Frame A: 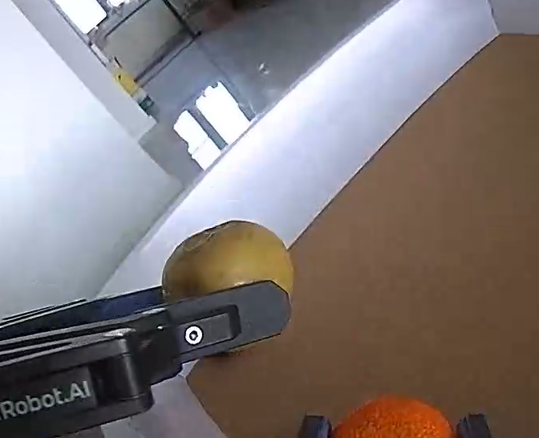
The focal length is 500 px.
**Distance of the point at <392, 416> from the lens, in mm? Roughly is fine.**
100 mm

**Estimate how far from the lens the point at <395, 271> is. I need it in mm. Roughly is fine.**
296 mm

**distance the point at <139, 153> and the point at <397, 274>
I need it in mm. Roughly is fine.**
1869 mm

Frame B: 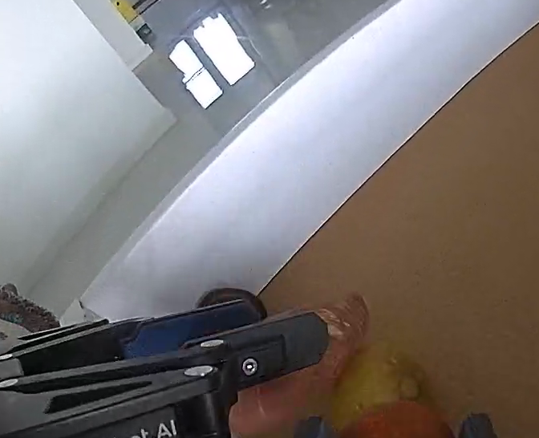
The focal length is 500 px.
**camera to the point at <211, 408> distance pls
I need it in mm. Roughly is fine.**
106 mm

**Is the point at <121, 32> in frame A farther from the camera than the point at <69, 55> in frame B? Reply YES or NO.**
YES

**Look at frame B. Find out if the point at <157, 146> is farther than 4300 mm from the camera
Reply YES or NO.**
NO

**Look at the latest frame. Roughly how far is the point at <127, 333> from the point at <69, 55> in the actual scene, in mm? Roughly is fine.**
1799 mm

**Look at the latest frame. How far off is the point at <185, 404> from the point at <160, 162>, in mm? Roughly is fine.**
2004 mm

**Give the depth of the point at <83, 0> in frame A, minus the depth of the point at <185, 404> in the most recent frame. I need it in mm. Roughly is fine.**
4620 mm

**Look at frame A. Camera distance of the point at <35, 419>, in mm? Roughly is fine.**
90 mm

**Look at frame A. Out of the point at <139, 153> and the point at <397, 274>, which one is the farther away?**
the point at <139, 153>

